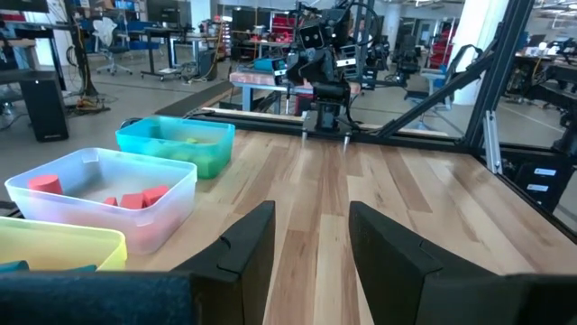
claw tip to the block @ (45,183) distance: 37.1 centimeters.
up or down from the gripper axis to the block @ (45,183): Down.
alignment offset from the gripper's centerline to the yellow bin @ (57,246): 22.5 centimeters to the left, 10.6 centimeters down.
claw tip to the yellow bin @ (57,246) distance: 27.9 centimeters.
